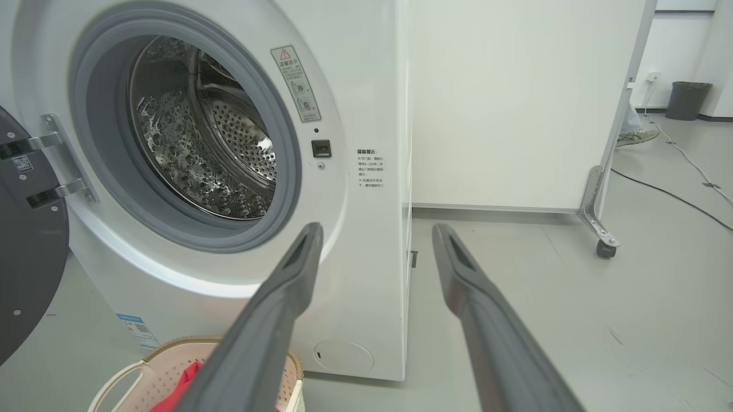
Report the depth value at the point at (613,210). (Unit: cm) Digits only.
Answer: 101.1
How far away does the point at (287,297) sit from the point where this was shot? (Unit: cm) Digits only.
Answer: 7.6
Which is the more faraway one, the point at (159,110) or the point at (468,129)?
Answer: point at (468,129)
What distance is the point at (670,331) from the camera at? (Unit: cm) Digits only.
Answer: 56.6
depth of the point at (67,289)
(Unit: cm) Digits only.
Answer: 82.3
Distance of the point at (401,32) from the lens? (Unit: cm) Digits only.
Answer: 25.7
